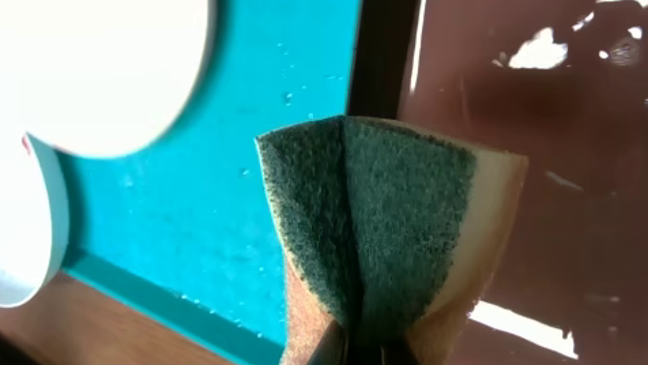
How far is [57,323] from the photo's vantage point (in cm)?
42.3

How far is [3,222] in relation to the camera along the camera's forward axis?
0.395 m

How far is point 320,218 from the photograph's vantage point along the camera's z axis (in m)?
0.087

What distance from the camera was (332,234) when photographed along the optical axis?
0.285 feet

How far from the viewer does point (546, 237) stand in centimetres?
17.7

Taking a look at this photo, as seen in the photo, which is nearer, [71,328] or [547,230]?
[547,230]

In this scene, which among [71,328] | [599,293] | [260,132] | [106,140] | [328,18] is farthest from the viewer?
[71,328]

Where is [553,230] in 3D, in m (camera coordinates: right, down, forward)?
(0.095, 0.020, 0.174)

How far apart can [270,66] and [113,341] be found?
288mm

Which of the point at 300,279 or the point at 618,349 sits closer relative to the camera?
the point at 300,279

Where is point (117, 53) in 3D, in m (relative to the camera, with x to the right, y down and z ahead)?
(-0.122, -0.076, 0.272)

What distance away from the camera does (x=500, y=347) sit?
0.660ft

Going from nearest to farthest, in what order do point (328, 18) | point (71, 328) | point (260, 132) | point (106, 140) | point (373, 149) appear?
point (373, 149)
point (328, 18)
point (260, 132)
point (106, 140)
point (71, 328)

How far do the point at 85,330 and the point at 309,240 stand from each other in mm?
393

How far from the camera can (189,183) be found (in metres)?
0.278

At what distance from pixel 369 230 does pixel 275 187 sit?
0.021 metres

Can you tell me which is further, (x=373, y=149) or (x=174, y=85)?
(x=174, y=85)

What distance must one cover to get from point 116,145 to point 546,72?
0.256 m

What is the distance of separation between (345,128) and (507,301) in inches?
5.72

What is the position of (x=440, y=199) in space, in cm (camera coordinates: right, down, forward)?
(2.3, 0.3, 8.5)

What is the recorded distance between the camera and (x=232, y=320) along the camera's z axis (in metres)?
0.296

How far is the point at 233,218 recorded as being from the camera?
0.268 metres

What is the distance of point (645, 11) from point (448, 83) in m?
0.072
